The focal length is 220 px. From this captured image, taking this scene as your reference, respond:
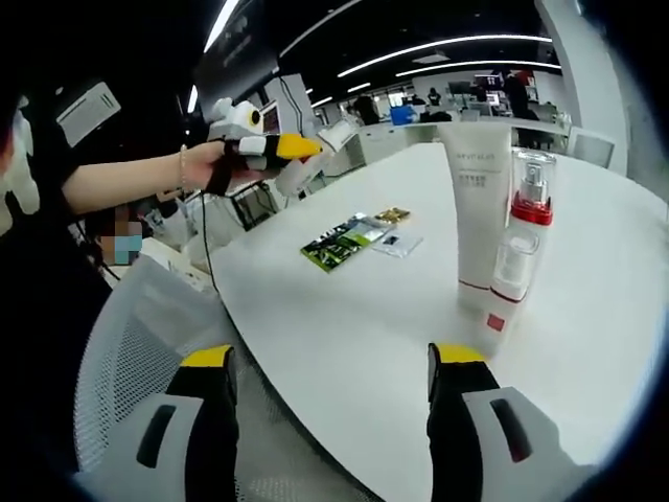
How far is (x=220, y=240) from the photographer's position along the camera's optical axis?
1733 millimetres

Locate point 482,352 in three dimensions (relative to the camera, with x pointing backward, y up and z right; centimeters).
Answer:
(-16.1, -9.7, 14.5)

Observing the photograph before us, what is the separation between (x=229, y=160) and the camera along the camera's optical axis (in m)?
0.270

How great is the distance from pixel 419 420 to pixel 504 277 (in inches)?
5.20

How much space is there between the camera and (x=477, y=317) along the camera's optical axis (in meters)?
0.195

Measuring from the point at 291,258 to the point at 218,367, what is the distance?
0.345 m

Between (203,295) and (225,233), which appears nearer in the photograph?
(203,295)

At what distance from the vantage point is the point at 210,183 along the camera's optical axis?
0.921 ft

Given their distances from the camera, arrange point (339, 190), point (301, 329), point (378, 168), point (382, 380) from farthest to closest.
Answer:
point (378, 168)
point (339, 190)
point (301, 329)
point (382, 380)

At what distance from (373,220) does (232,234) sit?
1.642m

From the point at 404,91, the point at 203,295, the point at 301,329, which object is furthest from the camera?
the point at 404,91

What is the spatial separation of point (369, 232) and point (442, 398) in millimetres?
358

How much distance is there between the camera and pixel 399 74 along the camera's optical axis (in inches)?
154.96

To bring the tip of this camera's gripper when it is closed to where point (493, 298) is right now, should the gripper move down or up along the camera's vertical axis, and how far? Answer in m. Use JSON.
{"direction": "up", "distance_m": 0.021}

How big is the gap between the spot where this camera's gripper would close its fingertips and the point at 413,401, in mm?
99

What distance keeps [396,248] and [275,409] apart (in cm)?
28.8

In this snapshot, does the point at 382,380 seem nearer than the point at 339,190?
Yes

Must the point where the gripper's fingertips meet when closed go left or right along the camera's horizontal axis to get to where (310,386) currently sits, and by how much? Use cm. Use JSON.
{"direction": "left", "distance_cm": 3.2}

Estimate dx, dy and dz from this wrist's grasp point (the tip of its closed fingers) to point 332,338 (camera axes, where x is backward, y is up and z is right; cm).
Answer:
(-11.4, -4.4, -1.0)

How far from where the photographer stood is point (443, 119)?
1.961 meters

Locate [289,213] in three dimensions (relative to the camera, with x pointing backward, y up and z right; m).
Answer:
(-0.656, 0.115, -0.128)

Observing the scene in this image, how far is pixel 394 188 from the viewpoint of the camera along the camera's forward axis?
569 mm

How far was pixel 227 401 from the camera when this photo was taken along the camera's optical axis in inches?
2.73

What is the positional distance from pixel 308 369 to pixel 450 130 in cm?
26.4

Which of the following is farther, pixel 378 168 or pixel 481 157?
pixel 378 168

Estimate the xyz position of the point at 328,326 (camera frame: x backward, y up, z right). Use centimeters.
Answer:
(-25.8, -9.1, -0.3)

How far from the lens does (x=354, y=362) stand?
0.678ft
